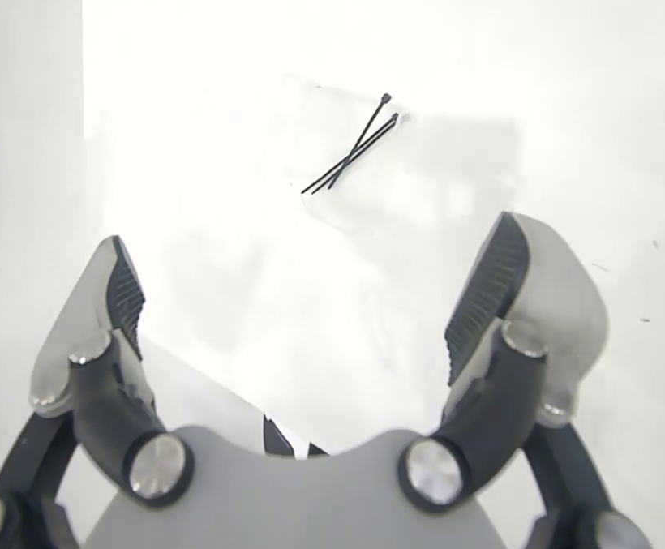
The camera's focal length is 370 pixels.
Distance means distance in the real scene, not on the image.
line length pixel x=603, y=186 to pixel x=578, y=222:
2.4 centimetres
lens-to-pixel x=306, y=225 distance:
31.2 centimetres
nearest pick (pixel x=578, y=222, pixel x=305, y=409):
Pixel x=578, y=222
